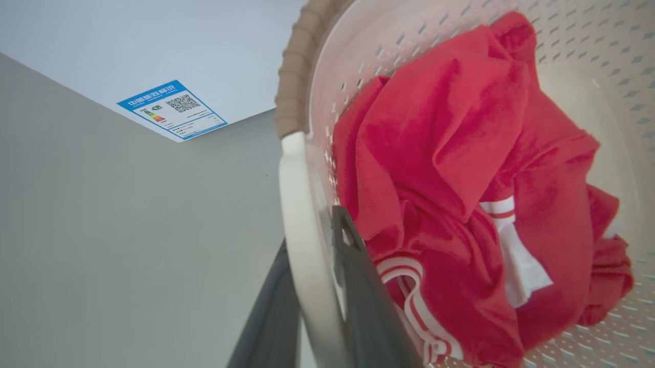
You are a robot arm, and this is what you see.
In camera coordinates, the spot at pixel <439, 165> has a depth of 13.9 cm.
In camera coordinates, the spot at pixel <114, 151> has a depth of 33.6 cm.
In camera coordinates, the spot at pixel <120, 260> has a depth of 32.1 cm.
